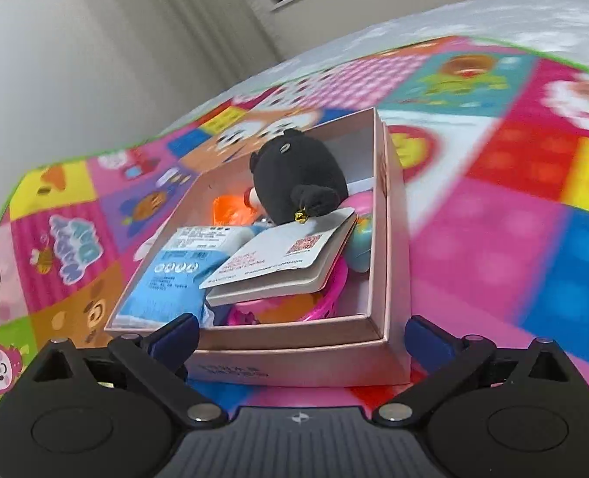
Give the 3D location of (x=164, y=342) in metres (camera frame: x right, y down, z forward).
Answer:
(-0.043, 0.034, 0.097)

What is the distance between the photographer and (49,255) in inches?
17.83

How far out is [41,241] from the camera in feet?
1.493

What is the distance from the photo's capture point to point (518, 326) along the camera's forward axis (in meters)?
0.136

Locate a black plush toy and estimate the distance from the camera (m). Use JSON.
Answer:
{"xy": [295, 173], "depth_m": 0.204}

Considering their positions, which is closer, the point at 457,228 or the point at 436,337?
the point at 436,337

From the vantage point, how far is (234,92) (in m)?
1.038

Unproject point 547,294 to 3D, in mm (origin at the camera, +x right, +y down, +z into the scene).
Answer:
(138, 30, 135)

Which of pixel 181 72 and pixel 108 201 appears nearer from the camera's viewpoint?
pixel 108 201

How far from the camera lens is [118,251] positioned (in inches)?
19.05

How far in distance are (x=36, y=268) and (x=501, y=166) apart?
655 mm

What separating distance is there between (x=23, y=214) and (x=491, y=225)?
0.702 m

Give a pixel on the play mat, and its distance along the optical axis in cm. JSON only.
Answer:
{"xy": [534, 216], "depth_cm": 17.0}

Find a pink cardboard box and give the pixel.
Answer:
[387, 251]

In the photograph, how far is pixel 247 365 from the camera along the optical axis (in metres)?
0.154

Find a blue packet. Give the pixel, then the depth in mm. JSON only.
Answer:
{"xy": [165, 277], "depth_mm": 192}

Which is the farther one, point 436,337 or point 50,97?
point 50,97

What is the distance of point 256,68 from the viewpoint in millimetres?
1776

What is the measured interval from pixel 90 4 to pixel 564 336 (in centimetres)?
187.1

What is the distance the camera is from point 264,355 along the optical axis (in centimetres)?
14.2

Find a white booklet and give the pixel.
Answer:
(278,260)

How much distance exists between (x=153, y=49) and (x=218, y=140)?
126.5 cm
